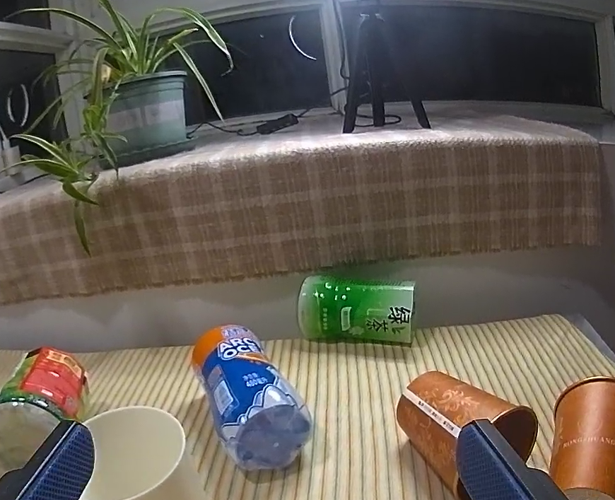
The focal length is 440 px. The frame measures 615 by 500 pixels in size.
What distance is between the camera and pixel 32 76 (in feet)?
2.943

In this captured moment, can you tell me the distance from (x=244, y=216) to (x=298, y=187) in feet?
0.209

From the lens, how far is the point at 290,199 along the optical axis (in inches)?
17.47

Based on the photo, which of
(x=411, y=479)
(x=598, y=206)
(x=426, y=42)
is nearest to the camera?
(x=411, y=479)

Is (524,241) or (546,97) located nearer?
(524,241)

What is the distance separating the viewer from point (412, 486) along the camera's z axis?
25.8 cm

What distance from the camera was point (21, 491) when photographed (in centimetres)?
6.3

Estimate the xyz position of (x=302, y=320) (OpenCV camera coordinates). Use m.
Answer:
(-0.004, 0.071, 0.433)

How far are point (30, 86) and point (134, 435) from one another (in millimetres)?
1045

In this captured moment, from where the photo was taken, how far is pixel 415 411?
0.273 meters

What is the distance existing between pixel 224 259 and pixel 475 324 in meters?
0.283

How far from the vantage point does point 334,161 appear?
0.432 m

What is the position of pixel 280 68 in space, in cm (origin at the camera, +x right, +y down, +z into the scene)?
(-6.8, -50.6, 113.4)

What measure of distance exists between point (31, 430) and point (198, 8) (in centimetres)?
112.1

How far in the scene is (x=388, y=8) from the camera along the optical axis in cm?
109.2

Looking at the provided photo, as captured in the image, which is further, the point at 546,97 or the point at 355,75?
the point at 546,97

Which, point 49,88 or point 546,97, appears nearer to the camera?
point 49,88

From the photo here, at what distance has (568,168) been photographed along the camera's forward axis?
16.83 inches

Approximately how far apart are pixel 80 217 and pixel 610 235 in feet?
1.972

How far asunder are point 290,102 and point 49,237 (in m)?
0.853

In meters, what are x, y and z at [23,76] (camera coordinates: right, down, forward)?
(-0.682, -0.453, 0.846)

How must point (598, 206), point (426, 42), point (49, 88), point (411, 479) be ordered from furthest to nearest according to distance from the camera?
point (426, 42) → point (49, 88) → point (598, 206) → point (411, 479)

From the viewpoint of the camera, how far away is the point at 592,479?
0.590 feet
